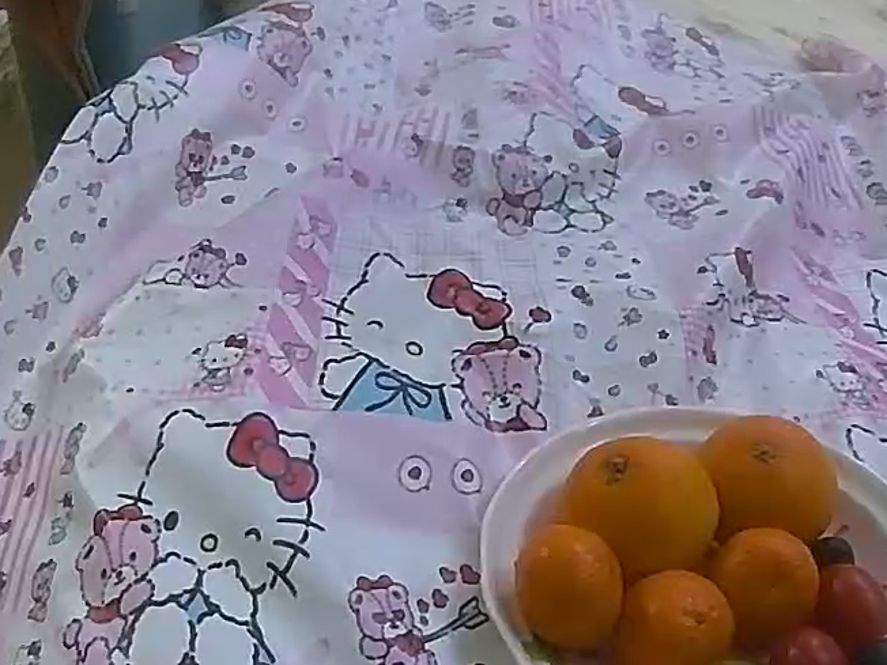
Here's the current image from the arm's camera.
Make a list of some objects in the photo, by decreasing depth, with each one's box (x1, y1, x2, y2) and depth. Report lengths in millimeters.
orange fruit: [701, 416, 838, 543]; 322 mm
orange fruit: [560, 437, 720, 579]; 304 mm
orange fruit: [709, 528, 819, 647]; 298 mm
orange fruit: [516, 524, 623, 651]; 279 mm

